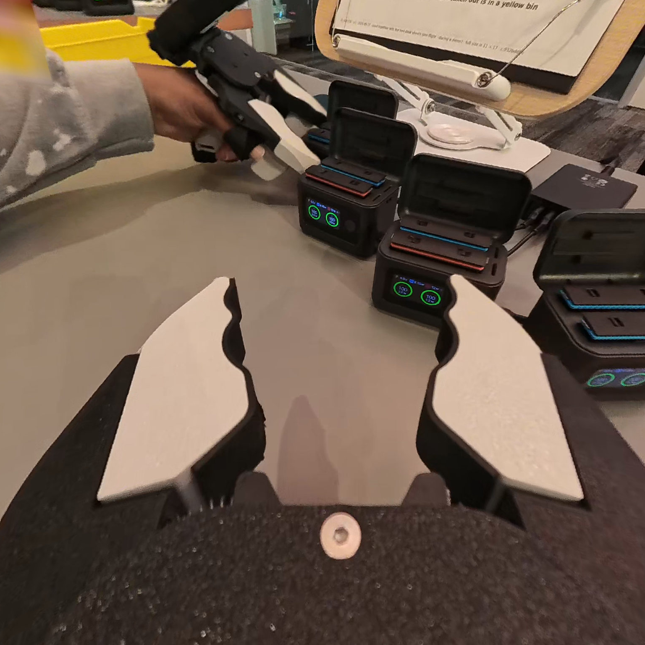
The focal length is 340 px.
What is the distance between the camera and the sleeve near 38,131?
about 25.5 centimeters
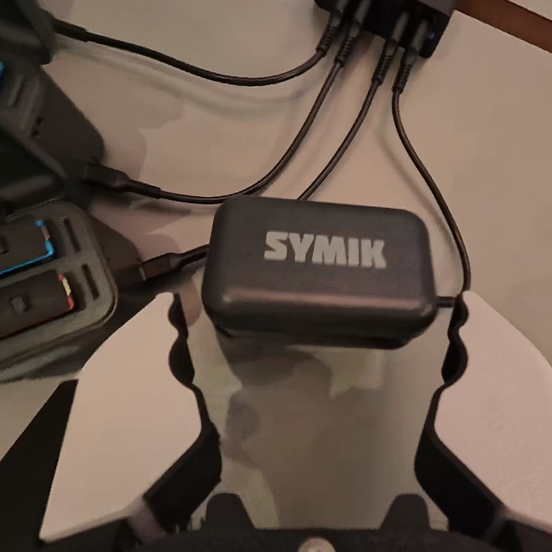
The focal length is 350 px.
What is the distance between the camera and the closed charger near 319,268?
about 11.4 centimeters
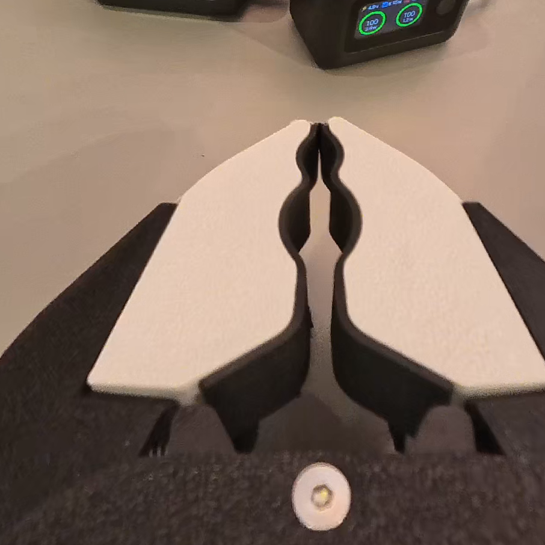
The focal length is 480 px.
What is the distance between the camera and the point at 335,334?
about 7.9 centimeters
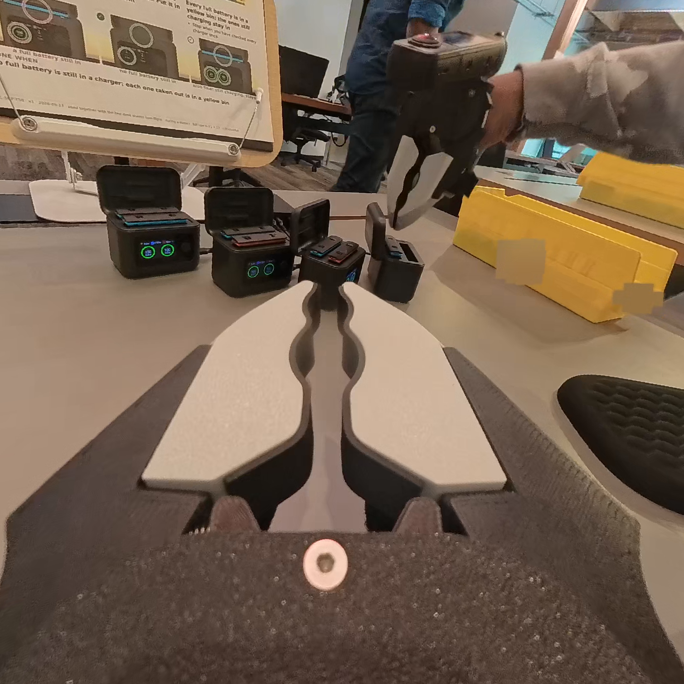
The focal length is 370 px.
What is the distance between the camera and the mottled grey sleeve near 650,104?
about 30.4 centimeters
